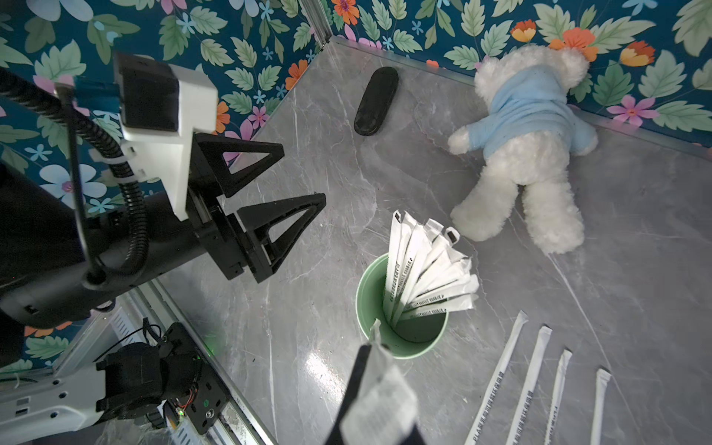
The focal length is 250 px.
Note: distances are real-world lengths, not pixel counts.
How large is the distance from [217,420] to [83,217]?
0.46 m

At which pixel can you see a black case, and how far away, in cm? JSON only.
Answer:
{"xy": [375, 102], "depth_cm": 52.5}

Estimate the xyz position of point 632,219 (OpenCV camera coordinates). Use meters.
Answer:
(0.389, 0.004, 0.366)

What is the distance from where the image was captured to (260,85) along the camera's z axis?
0.67 m

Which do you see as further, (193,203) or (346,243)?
(346,243)

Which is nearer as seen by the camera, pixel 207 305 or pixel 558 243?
pixel 558 243

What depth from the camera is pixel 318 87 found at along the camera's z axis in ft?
2.09

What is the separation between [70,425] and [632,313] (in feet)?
2.41

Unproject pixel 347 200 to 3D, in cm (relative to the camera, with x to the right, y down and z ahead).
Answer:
(-4.0, -3.0, 50.9)

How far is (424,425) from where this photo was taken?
0.36 m

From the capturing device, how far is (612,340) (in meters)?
0.33

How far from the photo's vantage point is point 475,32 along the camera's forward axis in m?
0.44

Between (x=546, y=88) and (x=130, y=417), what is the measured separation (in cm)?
73.6

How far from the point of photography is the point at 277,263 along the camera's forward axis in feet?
0.74

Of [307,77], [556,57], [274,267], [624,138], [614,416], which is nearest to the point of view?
[274,267]

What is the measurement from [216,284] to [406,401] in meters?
0.58

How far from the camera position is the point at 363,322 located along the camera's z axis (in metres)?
0.28

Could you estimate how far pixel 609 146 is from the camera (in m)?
0.41
